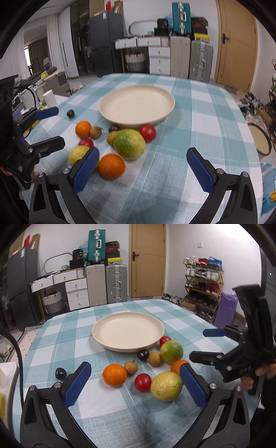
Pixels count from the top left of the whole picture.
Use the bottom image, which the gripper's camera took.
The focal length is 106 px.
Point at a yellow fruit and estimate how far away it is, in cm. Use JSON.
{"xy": [166, 386], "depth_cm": 14.4}
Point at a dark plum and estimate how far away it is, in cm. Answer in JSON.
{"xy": [142, 355], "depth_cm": 24.8}
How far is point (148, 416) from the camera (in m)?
0.14
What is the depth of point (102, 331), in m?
0.35
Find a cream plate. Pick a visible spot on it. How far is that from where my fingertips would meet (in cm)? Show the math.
Where the fingertips would meet: at (135, 359), depth ≈ 13.1 cm
Cream plate: at (127, 329), depth ≈ 37.0 cm
Forward = object depth − fingertip depth = 37.0 − 13.1 = 23.9 cm
Right of the fingertips ≈ -2.5 cm
Down from the fingertips ≈ -4.4 cm
Distance = √(forward² + right² + down²) = √(23.9² + (-2.5)² + (-4.4)²) = 24.4 cm
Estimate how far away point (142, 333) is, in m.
0.35
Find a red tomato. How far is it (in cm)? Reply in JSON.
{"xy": [142, 382], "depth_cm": 17.6}
